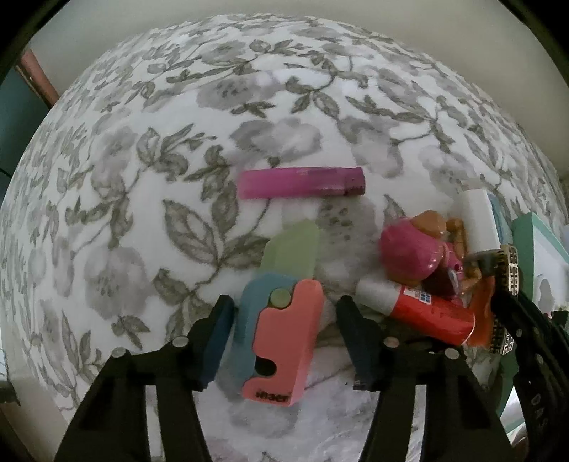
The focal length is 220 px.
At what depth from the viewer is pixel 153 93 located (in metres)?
0.170

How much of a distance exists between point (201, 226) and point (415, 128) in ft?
0.654

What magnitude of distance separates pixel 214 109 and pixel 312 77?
0.330 feet

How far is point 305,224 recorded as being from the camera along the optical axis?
131mm

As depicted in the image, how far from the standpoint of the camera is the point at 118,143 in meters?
0.152

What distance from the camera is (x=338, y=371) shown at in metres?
0.112

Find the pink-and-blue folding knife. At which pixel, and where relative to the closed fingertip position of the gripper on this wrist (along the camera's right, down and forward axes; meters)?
(281, 338), offset (-0.001, 0.010, -0.032)

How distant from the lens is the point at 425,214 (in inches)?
3.90

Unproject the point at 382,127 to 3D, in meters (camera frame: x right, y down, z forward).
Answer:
(0.084, -0.100, 0.152)

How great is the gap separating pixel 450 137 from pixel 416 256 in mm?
163

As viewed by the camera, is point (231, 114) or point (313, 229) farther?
point (231, 114)

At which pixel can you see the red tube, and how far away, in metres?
(427, 313), 0.092 metres

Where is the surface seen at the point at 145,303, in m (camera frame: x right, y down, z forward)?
(-0.091, 0.039, 0.121)

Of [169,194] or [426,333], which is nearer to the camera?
[426,333]

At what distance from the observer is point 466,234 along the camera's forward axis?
10.3 cm

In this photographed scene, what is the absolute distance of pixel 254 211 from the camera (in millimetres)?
134

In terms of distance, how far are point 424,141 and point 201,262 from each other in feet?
0.676

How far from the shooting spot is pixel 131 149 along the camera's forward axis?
149 mm

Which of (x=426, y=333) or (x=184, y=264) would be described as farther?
(x=184, y=264)
